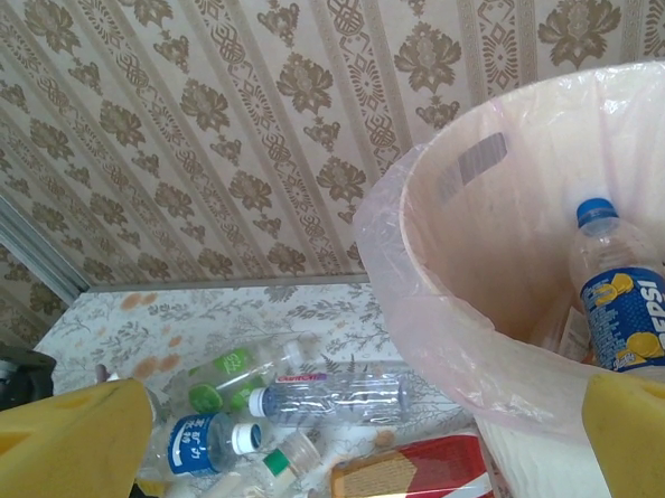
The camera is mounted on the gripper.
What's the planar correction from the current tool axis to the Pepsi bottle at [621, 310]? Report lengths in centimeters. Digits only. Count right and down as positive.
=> [+17.2, +9.7]
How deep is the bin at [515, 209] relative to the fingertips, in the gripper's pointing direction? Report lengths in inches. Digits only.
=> 11.3
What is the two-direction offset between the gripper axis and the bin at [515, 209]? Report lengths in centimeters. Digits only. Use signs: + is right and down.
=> [+13.7, +7.5]
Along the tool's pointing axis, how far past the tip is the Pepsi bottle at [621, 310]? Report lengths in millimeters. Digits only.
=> 165
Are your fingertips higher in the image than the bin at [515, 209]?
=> no
